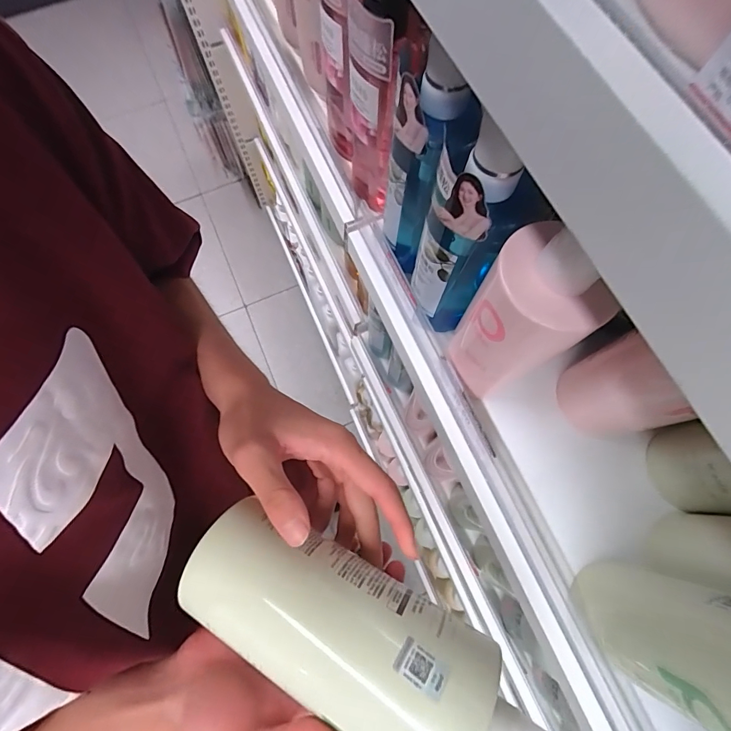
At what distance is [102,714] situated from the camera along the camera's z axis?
250mm

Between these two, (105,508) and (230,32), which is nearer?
(105,508)

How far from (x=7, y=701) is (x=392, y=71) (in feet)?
1.498

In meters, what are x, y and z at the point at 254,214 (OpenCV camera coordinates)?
(-0.466, -0.634, 1.679)

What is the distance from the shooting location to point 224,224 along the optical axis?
170.9 centimetres

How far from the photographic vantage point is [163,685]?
0.834 ft

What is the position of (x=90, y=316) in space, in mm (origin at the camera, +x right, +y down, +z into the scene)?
(-151, -27, 220)

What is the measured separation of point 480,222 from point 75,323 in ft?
0.792

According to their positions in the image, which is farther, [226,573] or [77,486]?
[226,573]

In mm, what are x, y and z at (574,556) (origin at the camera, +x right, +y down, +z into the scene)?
(206, 188, 394)

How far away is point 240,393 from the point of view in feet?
0.904

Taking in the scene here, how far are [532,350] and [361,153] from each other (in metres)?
0.298

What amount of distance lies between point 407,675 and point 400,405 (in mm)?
521

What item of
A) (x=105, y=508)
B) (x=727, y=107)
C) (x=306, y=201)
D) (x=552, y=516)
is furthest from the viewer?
(x=306, y=201)

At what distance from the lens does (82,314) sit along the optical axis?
0.707ft

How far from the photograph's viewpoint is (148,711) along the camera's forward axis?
246 mm

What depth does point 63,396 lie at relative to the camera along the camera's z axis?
0.199 metres

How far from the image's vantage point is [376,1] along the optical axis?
29.3cm

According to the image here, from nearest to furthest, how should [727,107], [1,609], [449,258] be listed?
[727,107] → [1,609] → [449,258]

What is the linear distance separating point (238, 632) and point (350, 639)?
6.5 centimetres

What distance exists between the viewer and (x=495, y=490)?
37.7 cm

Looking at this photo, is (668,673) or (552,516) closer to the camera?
(668,673)

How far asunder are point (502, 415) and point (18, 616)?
43.4 cm
